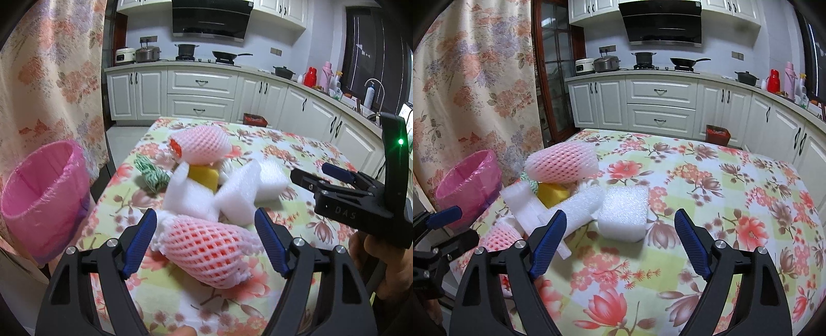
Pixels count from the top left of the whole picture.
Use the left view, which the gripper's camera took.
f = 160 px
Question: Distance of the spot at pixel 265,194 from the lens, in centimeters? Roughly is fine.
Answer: 26 cm

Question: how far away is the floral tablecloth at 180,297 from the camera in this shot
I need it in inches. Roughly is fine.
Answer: 6 in

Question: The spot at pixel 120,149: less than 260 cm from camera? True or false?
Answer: true

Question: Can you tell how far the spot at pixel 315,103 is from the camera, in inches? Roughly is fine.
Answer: 40 in

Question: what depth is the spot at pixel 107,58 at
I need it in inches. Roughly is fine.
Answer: 55 in

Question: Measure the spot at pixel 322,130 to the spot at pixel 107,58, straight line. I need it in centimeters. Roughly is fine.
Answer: 252 cm

